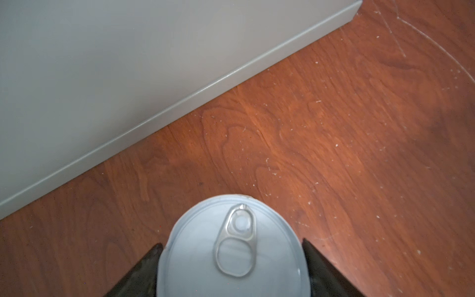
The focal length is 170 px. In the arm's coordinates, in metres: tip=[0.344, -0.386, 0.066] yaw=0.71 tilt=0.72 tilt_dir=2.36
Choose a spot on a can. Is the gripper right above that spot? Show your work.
Can: pixel (233, 252)
Where the gripper would land: (231, 251)
Gap right in the picture ≈ 0.001 m
Gap up in the picture ≈ 0.002 m
Picture right, in the arm's axes = (cos(yaw), sin(yaw)) = (cos(0.71), sin(0.71)) = (0.758, 0.652)
Picture up, in the arm's axes = (-sin(yaw), cos(yaw)) = (-0.652, 0.758)
Move = gap right × picture right + gap up × picture up = 0.001 × (0.758, 0.652) + 0.002 × (-0.652, 0.758) = (-0.001, 0.002) m
New position = tip + move = (0.344, -0.386) + (-0.001, 0.002) = (0.343, -0.384) m
Distance to move = √((-0.001)² + 0.002²) = 0.002 m
Lined up (within 0.02 m)? 0.002 < 0.02, so yes
